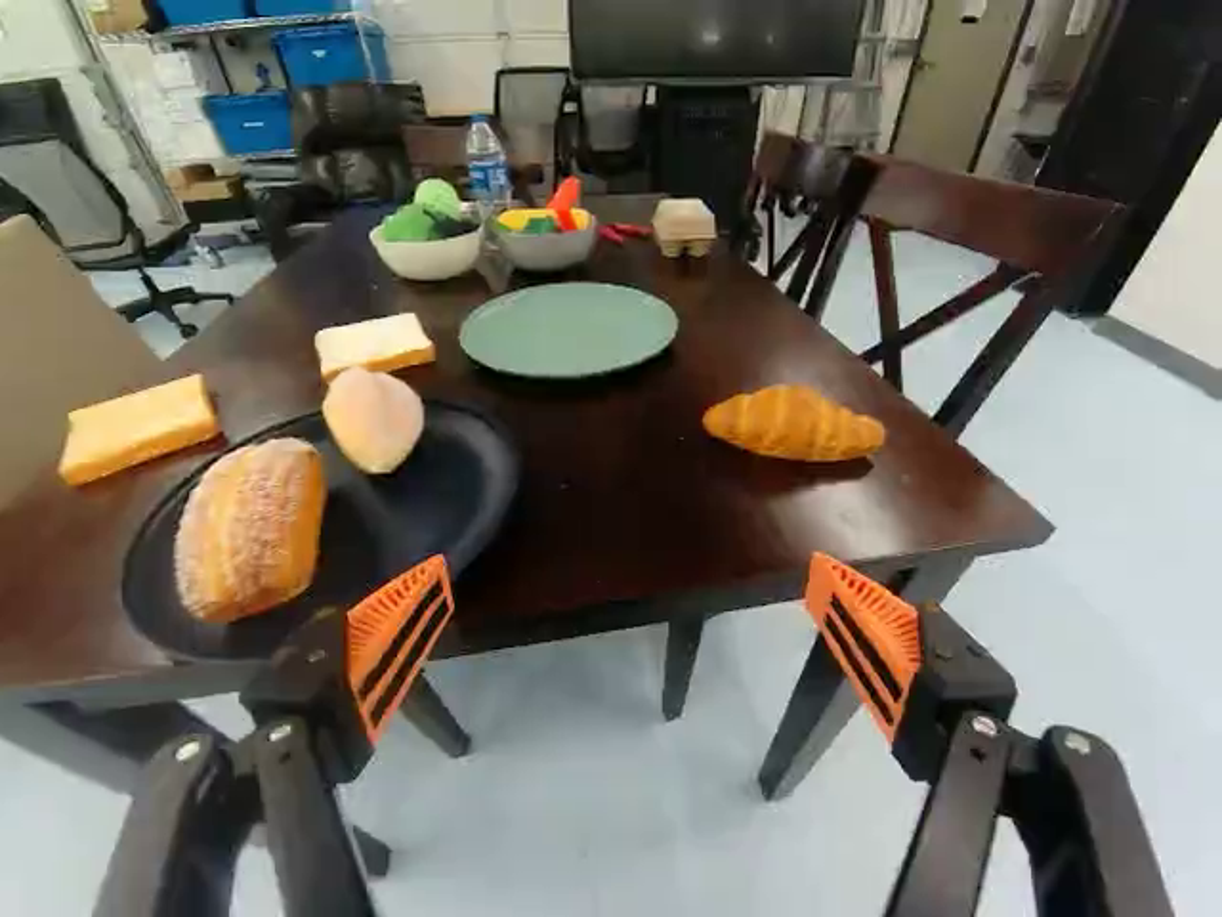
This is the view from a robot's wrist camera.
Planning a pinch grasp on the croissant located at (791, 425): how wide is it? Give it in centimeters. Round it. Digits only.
6
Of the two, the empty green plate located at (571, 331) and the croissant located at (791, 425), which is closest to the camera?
croissant
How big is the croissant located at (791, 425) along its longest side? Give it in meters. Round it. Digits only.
0.14
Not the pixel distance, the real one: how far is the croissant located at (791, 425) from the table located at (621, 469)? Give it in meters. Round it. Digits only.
0.14
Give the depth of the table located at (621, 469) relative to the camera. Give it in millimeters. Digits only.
362
